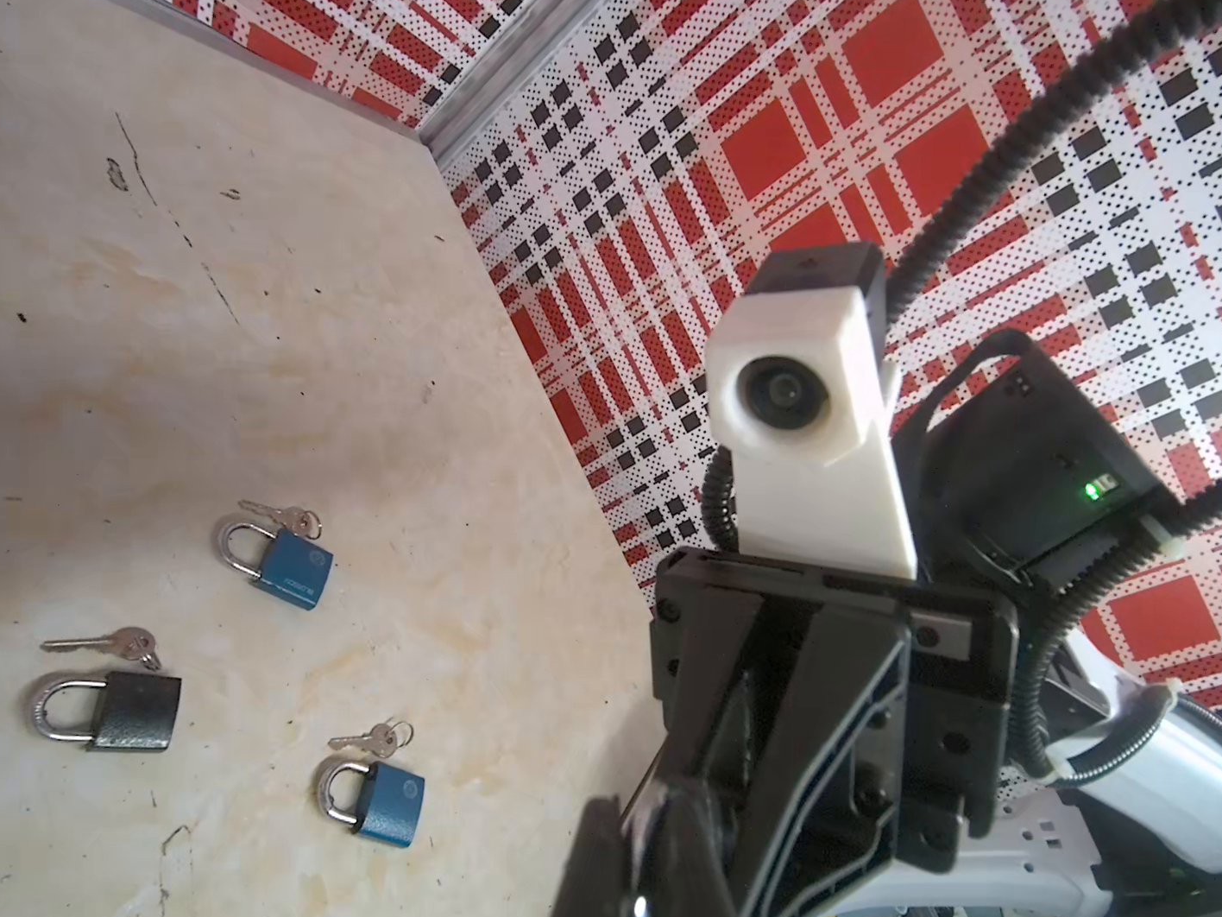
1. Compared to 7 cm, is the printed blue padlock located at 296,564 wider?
No.
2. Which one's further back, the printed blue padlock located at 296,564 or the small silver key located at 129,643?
The printed blue padlock.
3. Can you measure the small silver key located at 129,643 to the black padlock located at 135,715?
Approximately 3.6 cm.
